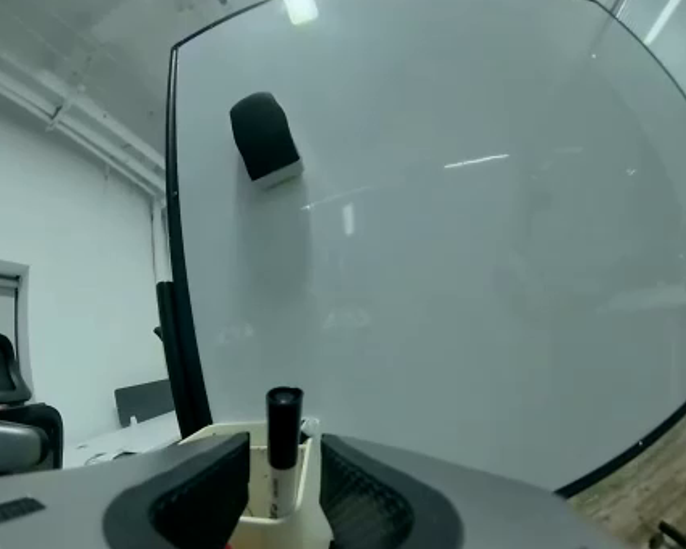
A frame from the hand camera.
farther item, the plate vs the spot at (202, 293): not visible
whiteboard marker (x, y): (281, 445)
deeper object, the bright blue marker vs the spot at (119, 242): not in this picture
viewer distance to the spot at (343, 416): 19 centimetres
